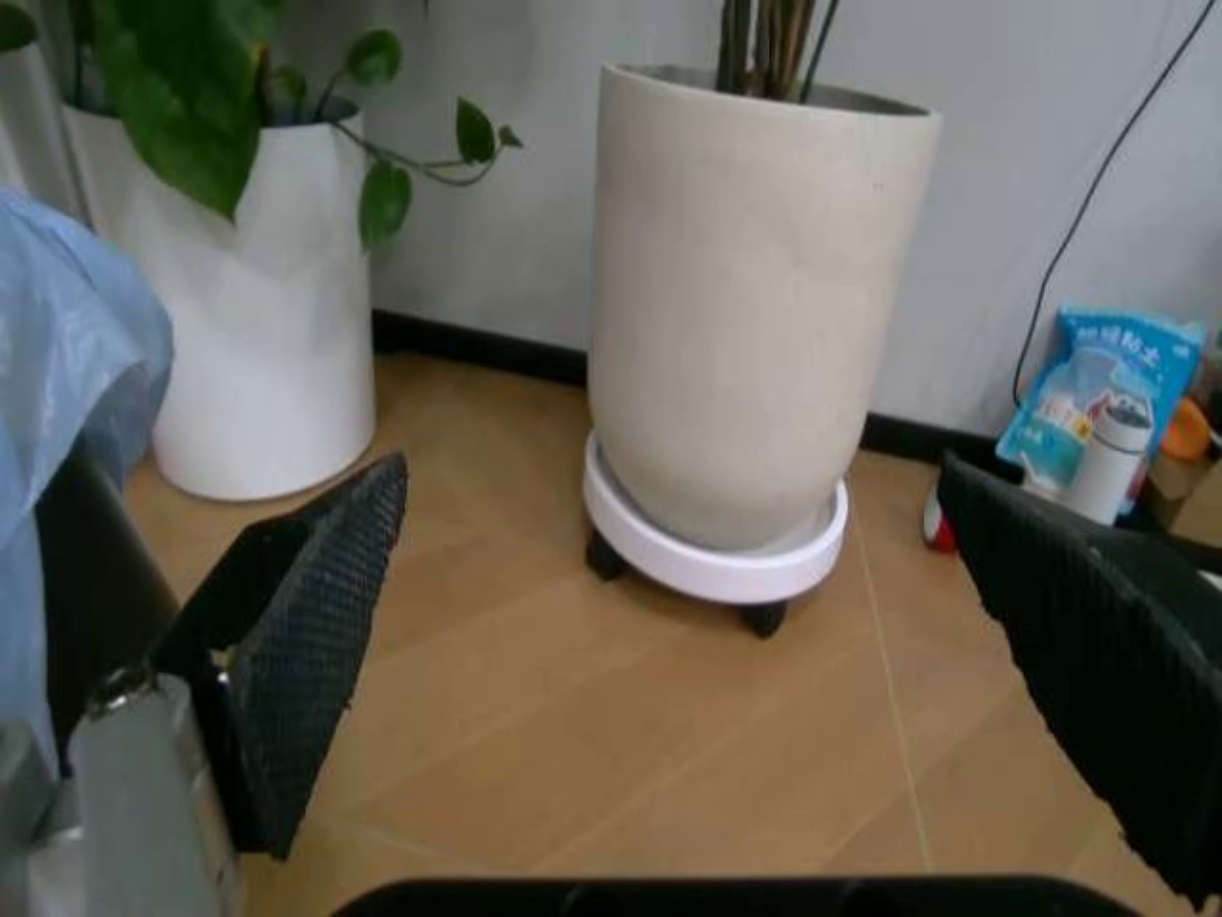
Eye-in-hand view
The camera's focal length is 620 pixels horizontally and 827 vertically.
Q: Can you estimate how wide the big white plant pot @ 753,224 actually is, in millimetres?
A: I'd estimate 348mm.
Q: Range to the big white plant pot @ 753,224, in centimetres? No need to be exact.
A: Looks like 62cm.
